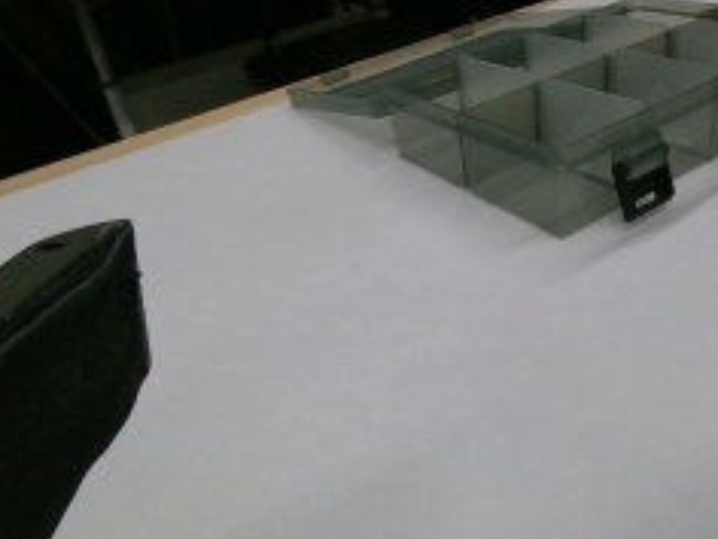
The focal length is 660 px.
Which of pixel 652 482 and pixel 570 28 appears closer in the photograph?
pixel 652 482

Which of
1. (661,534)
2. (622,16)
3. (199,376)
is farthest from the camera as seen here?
(622,16)

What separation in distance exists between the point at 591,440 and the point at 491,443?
1.11 inches

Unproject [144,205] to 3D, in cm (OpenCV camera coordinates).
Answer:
(-11.5, -3.5, 36.9)

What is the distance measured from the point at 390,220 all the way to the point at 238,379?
110 mm

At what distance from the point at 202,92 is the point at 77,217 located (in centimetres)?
142.5

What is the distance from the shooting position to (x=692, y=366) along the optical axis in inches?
7.67

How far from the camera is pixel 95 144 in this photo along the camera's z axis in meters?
1.81

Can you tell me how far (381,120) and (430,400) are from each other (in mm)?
251

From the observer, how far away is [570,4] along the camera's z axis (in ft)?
1.92

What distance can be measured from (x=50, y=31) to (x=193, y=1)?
1.213ft

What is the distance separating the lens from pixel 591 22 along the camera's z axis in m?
0.38

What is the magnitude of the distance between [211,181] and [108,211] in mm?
57

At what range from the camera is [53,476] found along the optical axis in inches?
2.96

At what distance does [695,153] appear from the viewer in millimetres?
288

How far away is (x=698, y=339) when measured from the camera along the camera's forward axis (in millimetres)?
204

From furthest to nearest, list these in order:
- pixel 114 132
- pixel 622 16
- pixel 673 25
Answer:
pixel 114 132, pixel 622 16, pixel 673 25

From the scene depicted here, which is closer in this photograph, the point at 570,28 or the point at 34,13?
the point at 570,28

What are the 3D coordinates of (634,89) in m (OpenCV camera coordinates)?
(0.138, -0.090, 0.316)

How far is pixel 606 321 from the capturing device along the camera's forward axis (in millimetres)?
220

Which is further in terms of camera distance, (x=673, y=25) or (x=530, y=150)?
(x=673, y=25)

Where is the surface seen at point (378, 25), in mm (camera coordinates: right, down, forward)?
(50, -584, 1563)

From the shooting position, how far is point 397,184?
13.22 inches
